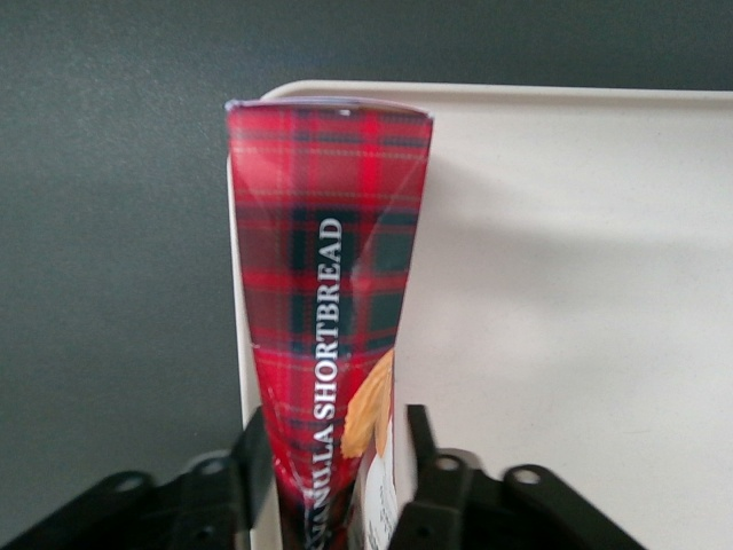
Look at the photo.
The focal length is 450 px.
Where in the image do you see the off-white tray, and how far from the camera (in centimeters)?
(573, 285), 20.3 cm
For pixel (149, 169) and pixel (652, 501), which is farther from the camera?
Pixel (652, 501).
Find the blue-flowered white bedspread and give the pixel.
No blue-flowered white bedspread in view, so I can't say.
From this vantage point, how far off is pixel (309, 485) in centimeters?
9.3 cm.
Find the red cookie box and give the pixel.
(326, 285)
